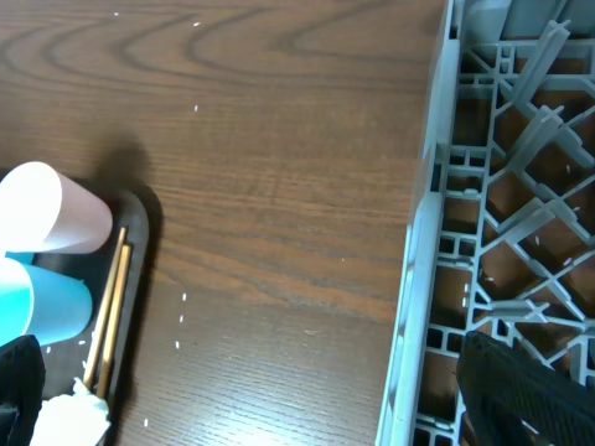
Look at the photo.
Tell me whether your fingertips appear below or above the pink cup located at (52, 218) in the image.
below
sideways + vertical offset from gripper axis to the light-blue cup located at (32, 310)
17.1 cm left and 11.9 cm down
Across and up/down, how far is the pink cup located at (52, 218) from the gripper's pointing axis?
16.3 cm left and 6.1 cm down
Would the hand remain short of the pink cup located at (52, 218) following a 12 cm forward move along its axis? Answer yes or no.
yes
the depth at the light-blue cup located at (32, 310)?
about 30.7 cm
